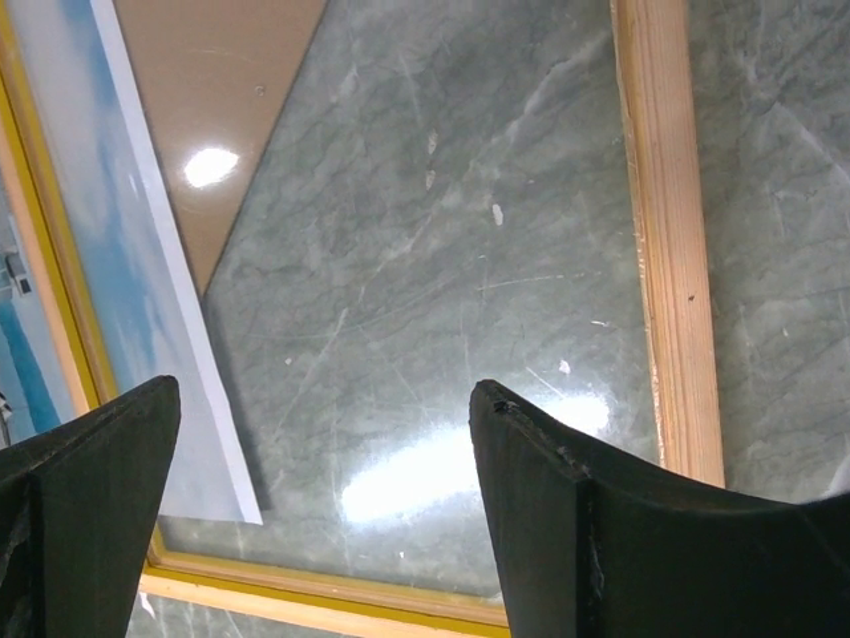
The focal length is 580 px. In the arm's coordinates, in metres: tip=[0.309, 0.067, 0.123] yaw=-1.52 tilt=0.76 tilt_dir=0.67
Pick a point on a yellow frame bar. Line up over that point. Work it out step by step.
Yellow frame bar: pixel (349, 605)
Where the gripper would land: (464, 295)
Error right in the image ≈ -0.050 m
Error up in the image ≈ -0.174 m
Image right, in the arm's axes = (cos(yaw), sin(yaw)) = (cos(-1.52), sin(-1.52)) = (0.051, -0.999)
Image up, in the arm's axes = (-sin(yaw), cos(yaw)) = (0.999, 0.051)
Move = error right × image right + error up × image up = -0.050 × (0.051, -0.999) + (-0.174) × (0.999, 0.051) = (-0.176, 0.041) m
Goal = tip + move = (0.309, 0.067) + (-0.176, 0.041) = (0.133, 0.108) m
Distance to move = √((-0.176)² + 0.041²) = 0.181 m
Lined up to begin with (within 0.02 m)? 0.181 ≥ 0.02, so no
